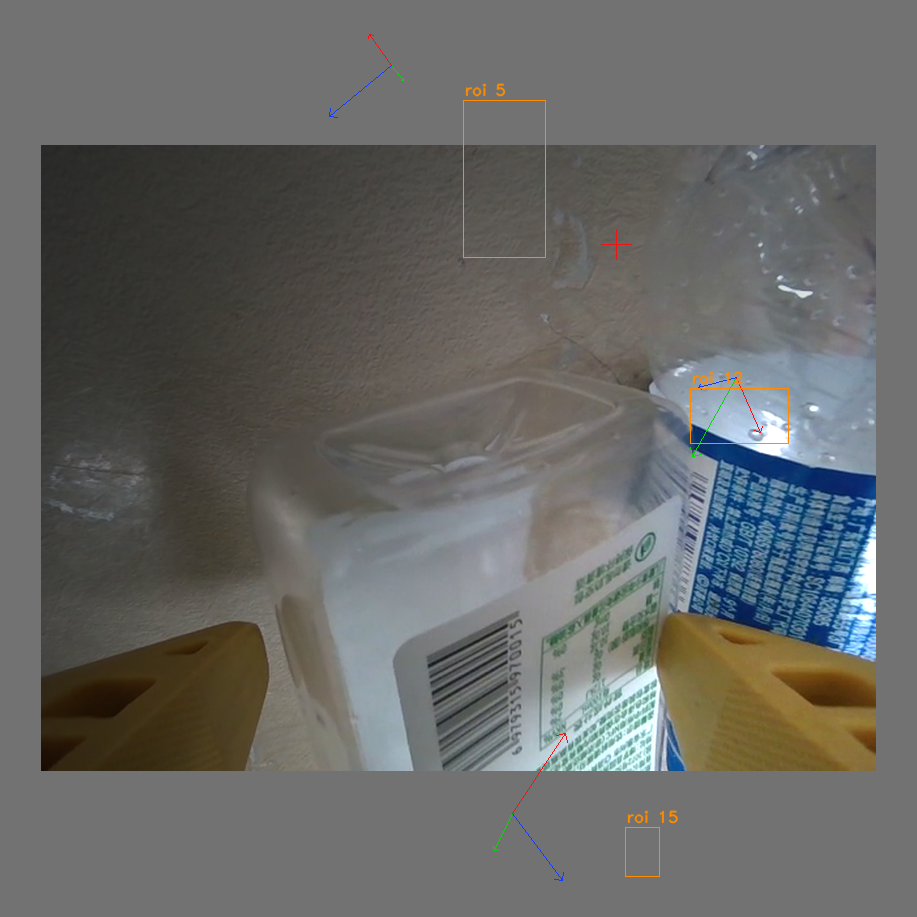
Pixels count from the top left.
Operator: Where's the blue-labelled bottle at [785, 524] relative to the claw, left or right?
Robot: right
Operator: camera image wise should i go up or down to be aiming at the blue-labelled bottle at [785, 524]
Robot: up
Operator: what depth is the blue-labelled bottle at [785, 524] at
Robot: 0.077 meters
